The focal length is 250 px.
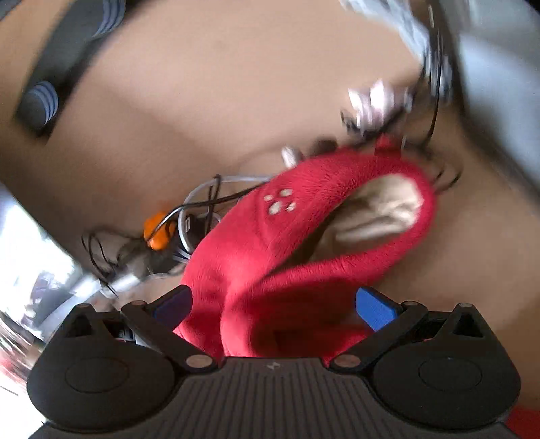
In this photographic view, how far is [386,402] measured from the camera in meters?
0.040

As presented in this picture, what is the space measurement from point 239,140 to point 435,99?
0.766 feet

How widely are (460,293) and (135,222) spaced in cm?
44.3

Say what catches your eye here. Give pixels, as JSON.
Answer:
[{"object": "hood", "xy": [338, 216]}]

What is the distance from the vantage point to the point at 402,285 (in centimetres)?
19.1

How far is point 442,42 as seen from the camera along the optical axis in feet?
0.442

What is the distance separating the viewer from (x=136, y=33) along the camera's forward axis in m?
0.174

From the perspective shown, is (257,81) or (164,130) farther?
(164,130)

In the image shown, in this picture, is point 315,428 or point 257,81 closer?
point 315,428

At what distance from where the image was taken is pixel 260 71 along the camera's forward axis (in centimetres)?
22.4

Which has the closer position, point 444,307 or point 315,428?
point 315,428

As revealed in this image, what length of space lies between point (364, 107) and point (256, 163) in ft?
0.487

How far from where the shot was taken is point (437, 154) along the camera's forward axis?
0.725ft

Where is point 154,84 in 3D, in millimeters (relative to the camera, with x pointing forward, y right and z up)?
(224, -129, 157)

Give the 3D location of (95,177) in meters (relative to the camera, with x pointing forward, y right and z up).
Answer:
(0.309, -0.266, 0.077)

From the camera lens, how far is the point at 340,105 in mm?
252

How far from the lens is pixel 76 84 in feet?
0.650

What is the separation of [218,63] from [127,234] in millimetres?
329
